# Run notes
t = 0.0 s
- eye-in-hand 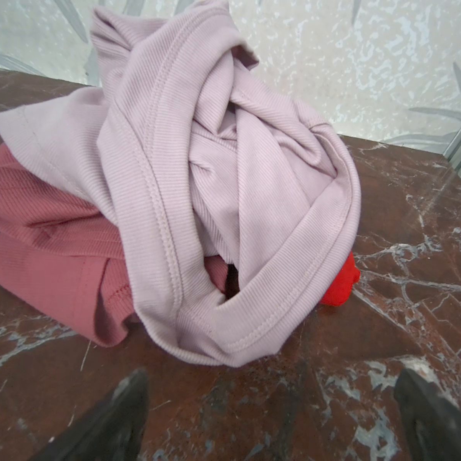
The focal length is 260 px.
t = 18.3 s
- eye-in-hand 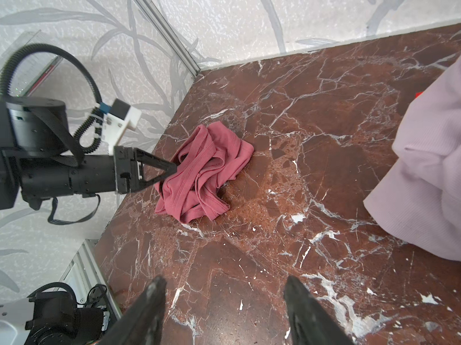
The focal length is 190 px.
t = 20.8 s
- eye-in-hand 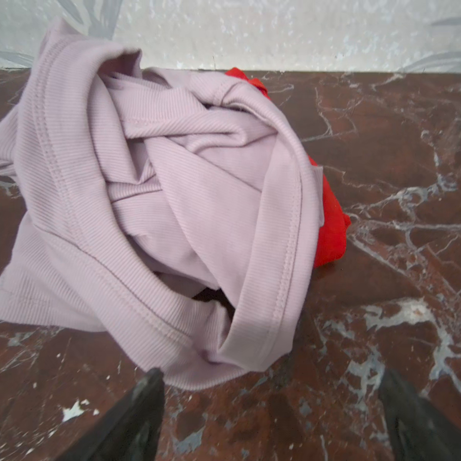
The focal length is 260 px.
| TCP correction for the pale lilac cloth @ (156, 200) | 64 mm left, then 34 mm up. |
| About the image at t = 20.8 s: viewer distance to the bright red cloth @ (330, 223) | 195 mm. |
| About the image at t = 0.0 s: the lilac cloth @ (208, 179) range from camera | 136 mm. |
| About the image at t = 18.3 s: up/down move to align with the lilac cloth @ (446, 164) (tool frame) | 15 mm up. |
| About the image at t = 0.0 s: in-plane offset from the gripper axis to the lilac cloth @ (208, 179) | 30 mm left, then 49 mm up. |
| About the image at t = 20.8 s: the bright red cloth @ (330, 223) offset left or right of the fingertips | 49 mm right. |
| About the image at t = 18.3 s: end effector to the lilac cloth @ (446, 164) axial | 99 mm. |
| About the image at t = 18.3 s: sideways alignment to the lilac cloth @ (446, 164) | 208 mm right. |
